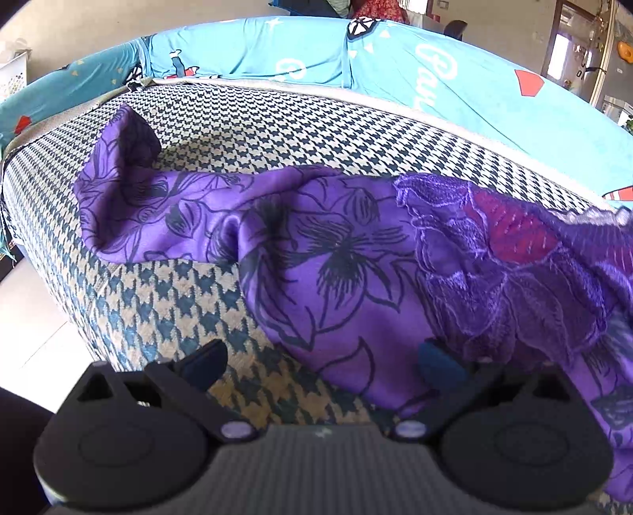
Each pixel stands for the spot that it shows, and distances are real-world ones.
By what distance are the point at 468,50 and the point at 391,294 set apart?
1.671 ft

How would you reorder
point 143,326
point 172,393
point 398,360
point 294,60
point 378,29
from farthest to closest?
point 294,60, point 378,29, point 143,326, point 398,360, point 172,393

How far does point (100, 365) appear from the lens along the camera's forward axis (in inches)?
3.21

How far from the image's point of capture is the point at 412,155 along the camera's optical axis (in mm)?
351

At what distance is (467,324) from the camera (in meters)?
0.149

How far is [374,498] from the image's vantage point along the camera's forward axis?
0.041 m

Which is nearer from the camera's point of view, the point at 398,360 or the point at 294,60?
the point at 398,360

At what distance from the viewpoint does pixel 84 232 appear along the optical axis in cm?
19.7

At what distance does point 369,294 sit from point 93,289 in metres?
0.224

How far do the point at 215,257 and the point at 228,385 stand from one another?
85 millimetres

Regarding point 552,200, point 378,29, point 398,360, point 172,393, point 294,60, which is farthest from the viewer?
point 294,60

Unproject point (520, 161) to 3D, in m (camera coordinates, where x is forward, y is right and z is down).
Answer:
(0.393, 0.335, -0.189)

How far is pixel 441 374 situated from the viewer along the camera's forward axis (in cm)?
10.4

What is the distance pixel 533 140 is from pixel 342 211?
17.48 inches

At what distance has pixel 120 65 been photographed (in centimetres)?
56.2

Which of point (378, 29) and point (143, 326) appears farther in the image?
point (378, 29)

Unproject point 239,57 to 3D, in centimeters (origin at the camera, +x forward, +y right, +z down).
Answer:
(53.9, -19.9, -50.8)

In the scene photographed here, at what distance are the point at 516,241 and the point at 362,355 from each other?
0.426ft

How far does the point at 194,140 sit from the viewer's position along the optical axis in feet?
1.206

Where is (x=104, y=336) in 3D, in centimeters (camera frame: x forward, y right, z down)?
(18.4, -17.4, 5.0)

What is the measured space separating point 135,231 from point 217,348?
0.152 meters

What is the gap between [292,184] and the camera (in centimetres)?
21.4

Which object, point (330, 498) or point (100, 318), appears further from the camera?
point (100, 318)
